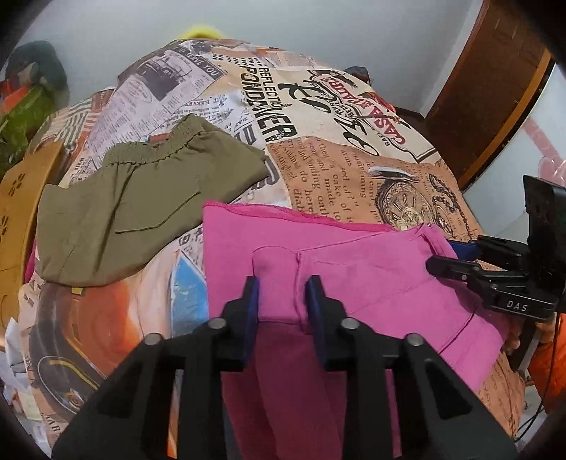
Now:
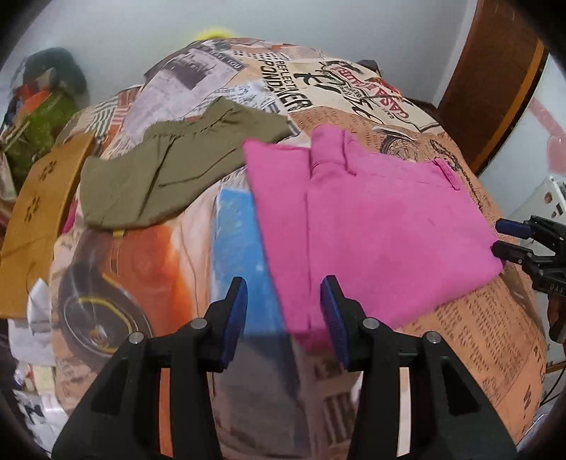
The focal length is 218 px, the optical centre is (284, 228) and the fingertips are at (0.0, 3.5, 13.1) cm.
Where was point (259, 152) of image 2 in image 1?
[218, 220]
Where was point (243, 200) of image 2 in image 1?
[198, 293]
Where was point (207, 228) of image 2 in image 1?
[163, 314]
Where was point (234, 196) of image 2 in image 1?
[190, 282]
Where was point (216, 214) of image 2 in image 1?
[171, 303]
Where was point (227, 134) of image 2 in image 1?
[194, 165]
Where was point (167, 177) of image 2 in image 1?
[123, 223]
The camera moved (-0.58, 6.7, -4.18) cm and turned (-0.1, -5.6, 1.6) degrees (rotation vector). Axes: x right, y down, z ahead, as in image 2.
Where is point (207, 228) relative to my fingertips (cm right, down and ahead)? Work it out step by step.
In image 1: (163, 314)
Lens distortion: too large to triangulate
Estimated depth ≈ 17.8 cm
Right of the camera ≈ -6.6 cm
Down from the camera ≈ 0.0 cm
Offset = (right, down, depth) − fingertips = (-6.6, 0.0, 17.8) − (0.0, 3.5, 13.1) = (-6.6, -3.5, 4.7) cm
Would closing now pinch that exact spot? no
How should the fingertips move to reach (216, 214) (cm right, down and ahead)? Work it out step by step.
In image 1: (171, 303)
Lens distortion: too large to triangulate
Estimated depth ≈ 17.8 cm
Right of the camera ≈ -5.7 cm
Down from the camera ≈ -1.1 cm
Offset = (right, down, depth) − fingertips = (-5.7, -1.1, 17.8) − (0.0, 3.5, 13.1) = (-5.7, -4.6, 4.7) cm
Would closing now pinch that exact spot? no
